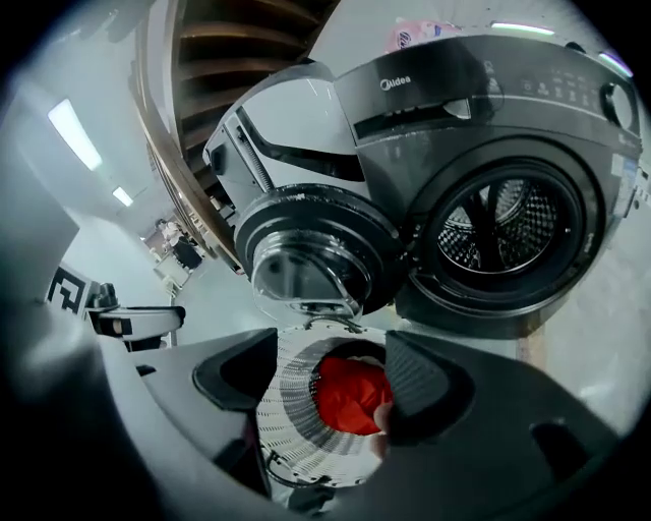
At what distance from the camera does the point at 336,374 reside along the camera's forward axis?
490 mm

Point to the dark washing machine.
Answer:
[570,123]

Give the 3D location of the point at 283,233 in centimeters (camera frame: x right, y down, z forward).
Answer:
(-9.3, -5.0, 30.3)

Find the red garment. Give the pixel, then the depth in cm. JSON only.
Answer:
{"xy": [348, 396], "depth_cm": 40.6}

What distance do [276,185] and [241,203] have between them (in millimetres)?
263

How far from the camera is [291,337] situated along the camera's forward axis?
387 mm

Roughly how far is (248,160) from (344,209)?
483 mm

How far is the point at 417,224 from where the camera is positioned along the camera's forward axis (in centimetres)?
29.4

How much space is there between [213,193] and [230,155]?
1325mm

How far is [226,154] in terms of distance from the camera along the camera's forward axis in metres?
0.48

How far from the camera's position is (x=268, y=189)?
0.55 m

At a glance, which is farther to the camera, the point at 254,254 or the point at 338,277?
the point at 254,254

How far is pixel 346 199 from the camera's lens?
258 mm

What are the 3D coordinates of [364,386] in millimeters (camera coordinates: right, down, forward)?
(122, 437, 426)

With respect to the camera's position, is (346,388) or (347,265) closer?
(347,265)

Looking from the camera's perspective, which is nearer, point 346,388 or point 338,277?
point 338,277

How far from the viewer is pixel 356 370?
0.48m

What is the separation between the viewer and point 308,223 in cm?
28.5

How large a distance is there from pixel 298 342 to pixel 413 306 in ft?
1.37
